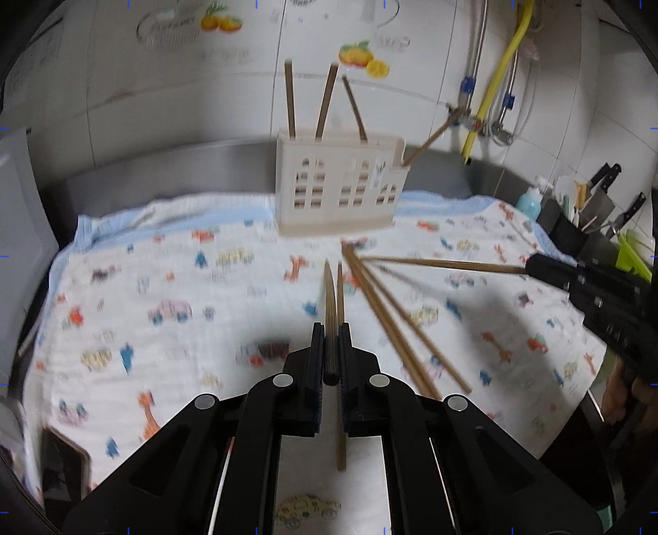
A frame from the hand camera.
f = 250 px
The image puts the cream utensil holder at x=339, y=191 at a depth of 32.7 centimeters.
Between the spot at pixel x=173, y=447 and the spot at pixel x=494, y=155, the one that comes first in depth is the spot at pixel x=173, y=447.
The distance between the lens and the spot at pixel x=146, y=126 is 27.3 centimeters.
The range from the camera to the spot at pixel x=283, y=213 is 33.2 centimeters.
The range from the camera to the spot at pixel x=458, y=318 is 27.9 centimeters.
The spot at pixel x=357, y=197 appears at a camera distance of 34.3 centimeters.
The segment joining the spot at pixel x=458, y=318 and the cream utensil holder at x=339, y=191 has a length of 22.3 centimeters.
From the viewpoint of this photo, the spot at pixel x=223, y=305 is 25.1 centimeters away.
